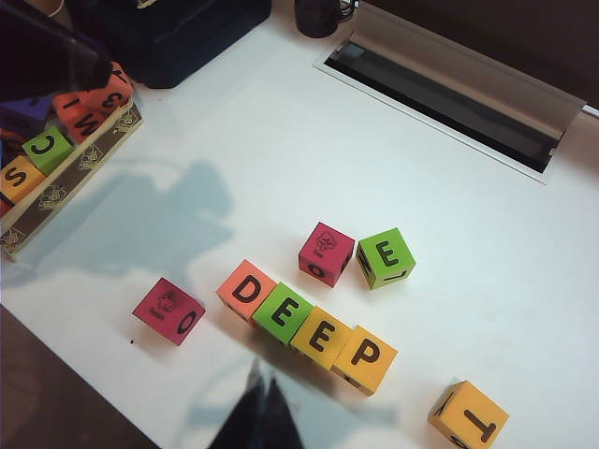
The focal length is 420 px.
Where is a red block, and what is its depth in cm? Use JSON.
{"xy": [325, 254], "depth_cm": 50.0}
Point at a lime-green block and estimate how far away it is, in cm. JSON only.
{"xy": [284, 311], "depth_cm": 47.2}
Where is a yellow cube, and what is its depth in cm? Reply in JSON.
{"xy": [464, 415], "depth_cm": 42.4}
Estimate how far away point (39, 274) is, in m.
0.547
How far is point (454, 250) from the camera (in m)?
0.554
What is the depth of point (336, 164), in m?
0.615
